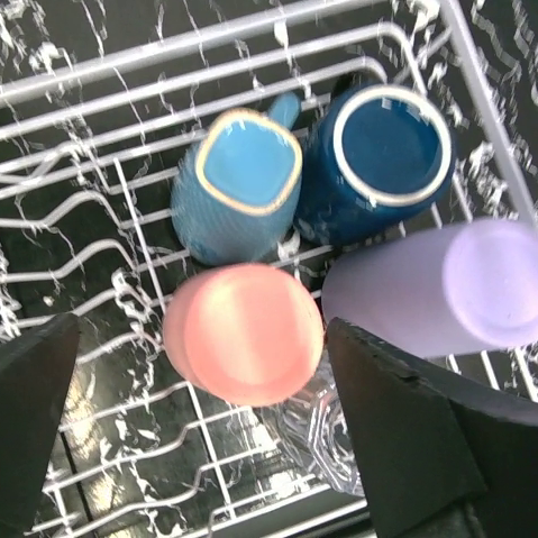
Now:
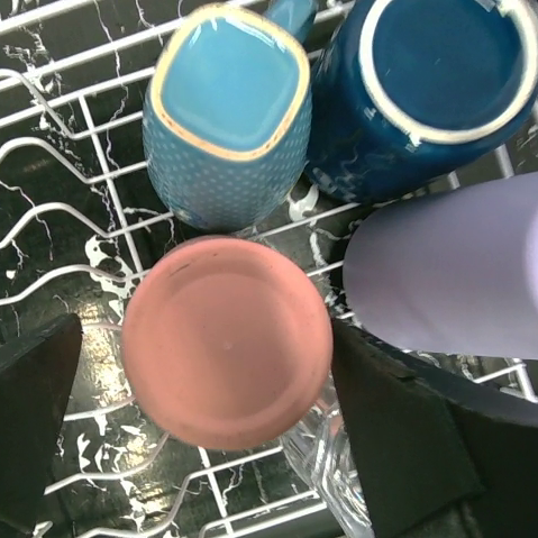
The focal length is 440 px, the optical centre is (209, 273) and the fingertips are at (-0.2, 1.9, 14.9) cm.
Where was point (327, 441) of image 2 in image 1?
[317, 413]
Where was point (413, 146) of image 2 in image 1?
[371, 207]
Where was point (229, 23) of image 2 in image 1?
[253, 124]
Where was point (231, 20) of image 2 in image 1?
[254, 123]
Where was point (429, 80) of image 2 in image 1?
[380, 161]
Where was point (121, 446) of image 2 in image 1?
[138, 448]
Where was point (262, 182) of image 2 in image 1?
[268, 229]
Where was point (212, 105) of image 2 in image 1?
[238, 176]
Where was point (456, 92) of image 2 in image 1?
[399, 170]
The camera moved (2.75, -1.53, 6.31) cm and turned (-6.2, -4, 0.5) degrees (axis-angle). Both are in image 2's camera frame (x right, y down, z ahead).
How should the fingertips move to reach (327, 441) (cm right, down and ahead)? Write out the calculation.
In image 1: (317, 413)
Lens distortion: small
Without the rotation = (317, 413) rotated by (6.2, 4, -0.5) degrees = (348, 363)
Shift in y = 363 - 441 = -78 px
Pixels from centre = 363 - 273 = 90 px
Depth = (focal length * move down - pixels from centre * move ahead) / shift = (440 * (-1.53) - 90 * 6.31) / (-78) = (-673.2 - 567.9) / (-78) = -1241.1 / (-78) = 15.9 cm
Right of the camera = (x - centre x) * depth / focal length = (327 - 209) * 15.9 / 440 = 4.3 cm
Down from the camera = (y - centre y) * depth / focal length = (441 - 273) * 15.9 / 440 = 6.1 cm
Offset = (right, down, depth) - fingertips = (4.3, 6.1, 15.9) - (-0.2, 1.9, 14.9) = (4.5, 4.2, 1.0) cm
Between the fingers? no
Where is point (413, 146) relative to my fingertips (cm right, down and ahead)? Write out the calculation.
In image 1: (371, 207)
Lens distortion: small
Without the rotation = (371, 207) rotated by (6.2, 4, -0.5) degrees = (410, 153)
Shift in y = 153 - 146 = 7 px, too small to triangulate
Depth by eye ~ 16.9 cm
Right of the camera = (x - centre x) * depth / focal length = (413 - 209) * 16.9 / 440 = 7.8 cm
Down from the camera = (y - centre y) * depth / focal length = (146 - 273) * 16.9 / 440 = -4.9 cm
Offset = (right, down, depth) - fingertips = (7.8, -4.9, 16.9) - (-0.2, 1.9, 14.9) = (8.0, -6.8, 2.0) cm
Between the fingers? no
